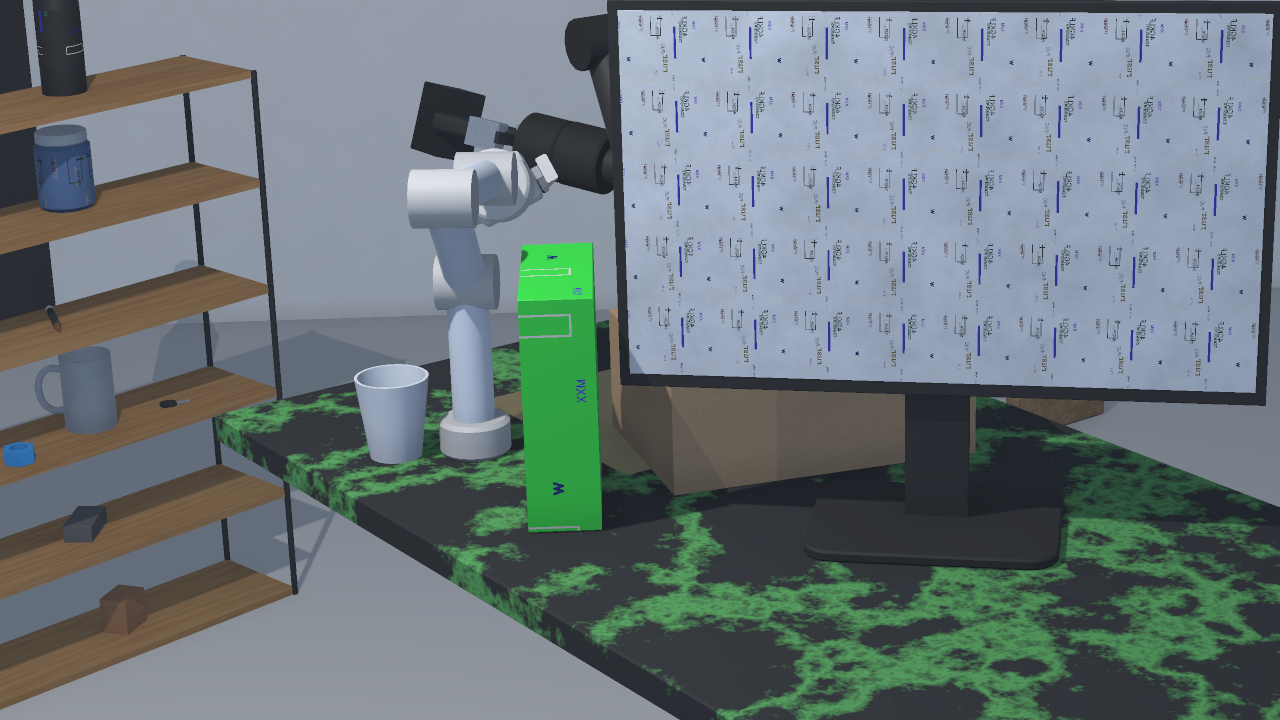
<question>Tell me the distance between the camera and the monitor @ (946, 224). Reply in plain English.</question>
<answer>The depth of the monitor @ (946, 224) is 2.22 m.</answer>
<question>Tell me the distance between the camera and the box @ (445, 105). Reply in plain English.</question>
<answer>The depth of the box @ (445, 105) is 3.07 m.</answer>
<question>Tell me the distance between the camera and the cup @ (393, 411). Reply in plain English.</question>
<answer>The depth of the cup @ (393, 411) is 2.49 m.</answer>
